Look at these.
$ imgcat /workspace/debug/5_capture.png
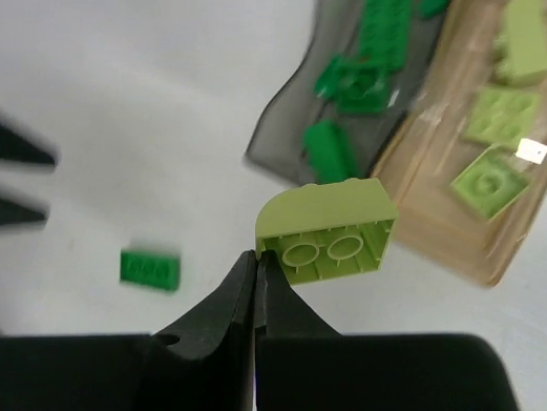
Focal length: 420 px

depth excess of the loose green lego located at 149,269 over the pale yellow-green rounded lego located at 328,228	0.249 m.
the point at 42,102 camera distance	0.461 m.
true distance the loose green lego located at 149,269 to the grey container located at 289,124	0.186 m.
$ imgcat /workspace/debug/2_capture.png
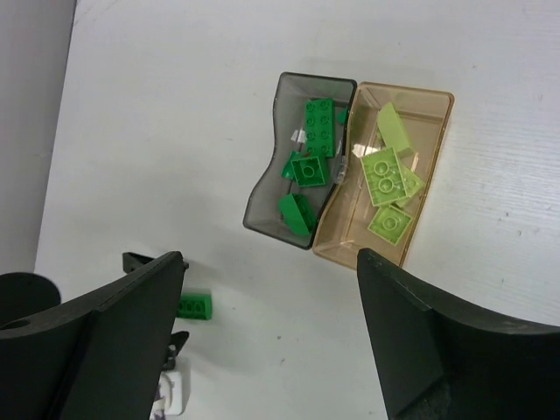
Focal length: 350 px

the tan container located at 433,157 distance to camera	0.326 m.
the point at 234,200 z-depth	0.439 m.
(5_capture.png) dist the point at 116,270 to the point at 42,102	0.212 m.
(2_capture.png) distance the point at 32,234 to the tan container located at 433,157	0.779 m.
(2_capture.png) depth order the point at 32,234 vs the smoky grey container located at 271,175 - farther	The point at 32,234.
